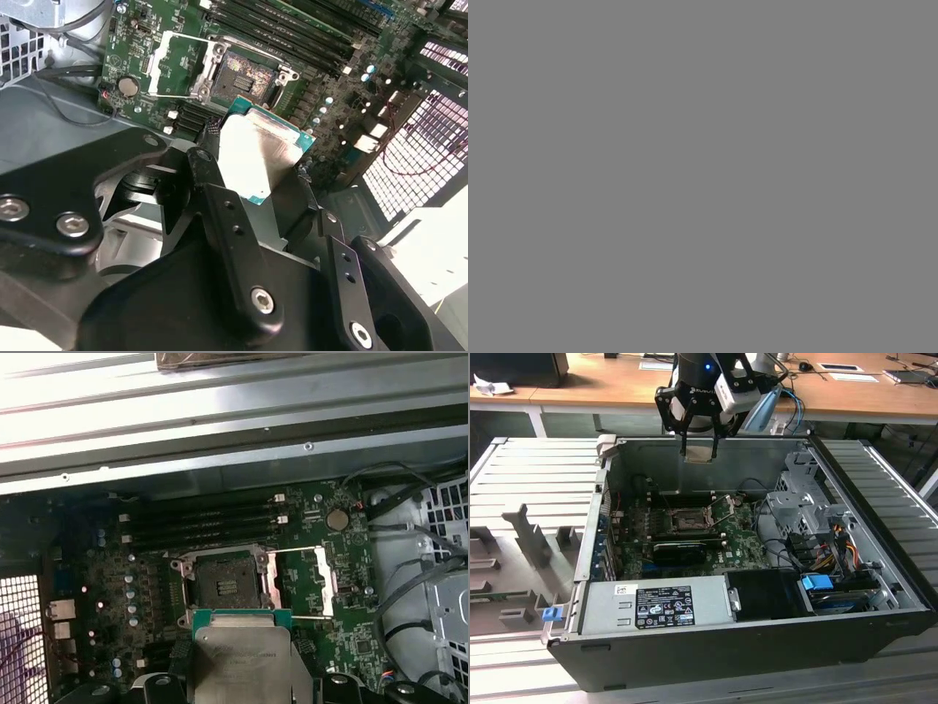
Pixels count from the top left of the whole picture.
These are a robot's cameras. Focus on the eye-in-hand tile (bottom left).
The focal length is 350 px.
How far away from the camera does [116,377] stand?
14.82 inches

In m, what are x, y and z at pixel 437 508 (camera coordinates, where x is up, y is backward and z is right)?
(0.019, -0.334, 0.191)

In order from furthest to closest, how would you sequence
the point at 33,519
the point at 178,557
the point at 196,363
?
the point at 196,363
the point at 178,557
the point at 33,519

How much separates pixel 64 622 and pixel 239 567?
0.166 meters

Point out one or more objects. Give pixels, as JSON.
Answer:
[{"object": "cpu cover", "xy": [325, 581]}]

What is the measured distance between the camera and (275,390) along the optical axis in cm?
37.3

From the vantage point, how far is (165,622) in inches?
13.19

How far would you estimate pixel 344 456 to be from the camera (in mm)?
257

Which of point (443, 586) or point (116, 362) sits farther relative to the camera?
point (116, 362)

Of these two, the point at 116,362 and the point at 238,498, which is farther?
the point at 116,362

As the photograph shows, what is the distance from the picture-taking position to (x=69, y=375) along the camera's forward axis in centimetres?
37.7

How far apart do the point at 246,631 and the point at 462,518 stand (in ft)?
0.793

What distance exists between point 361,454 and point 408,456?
2.36 inches

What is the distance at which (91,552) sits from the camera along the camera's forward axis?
0.337 meters

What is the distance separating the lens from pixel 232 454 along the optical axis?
0.194m

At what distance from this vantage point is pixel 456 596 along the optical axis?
0.854 feet

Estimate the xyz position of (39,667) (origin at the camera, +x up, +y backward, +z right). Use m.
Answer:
(-0.117, -0.289, -0.164)

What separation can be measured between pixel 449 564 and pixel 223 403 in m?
0.259
